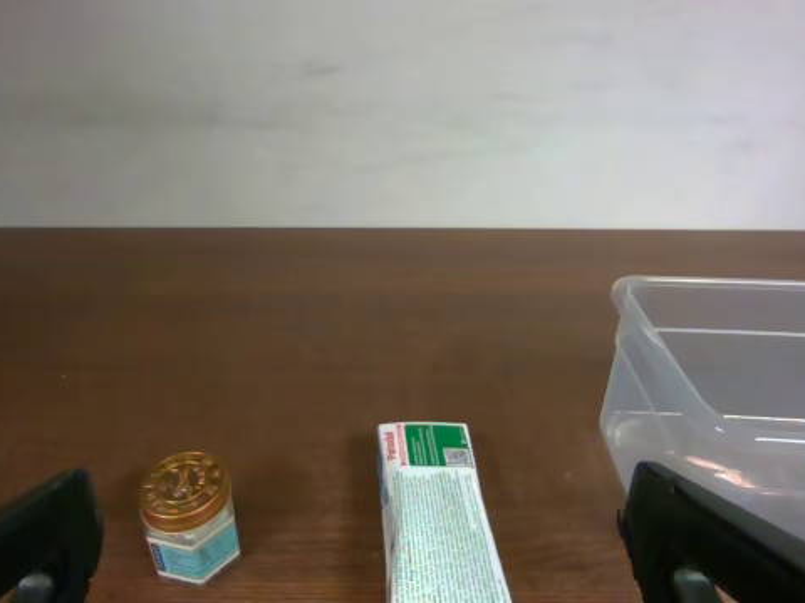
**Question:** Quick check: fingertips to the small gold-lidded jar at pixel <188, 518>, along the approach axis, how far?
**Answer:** The small gold-lidded jar at pixel <188, 518> is 10.0 cm ahead.

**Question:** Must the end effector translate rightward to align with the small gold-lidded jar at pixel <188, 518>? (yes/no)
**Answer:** no

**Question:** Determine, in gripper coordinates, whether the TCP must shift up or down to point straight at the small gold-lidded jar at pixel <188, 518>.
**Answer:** In the gripper's frame, pointing straight at the small gold-lidded jar at pixel <188, 518> requires the gripper to move down.

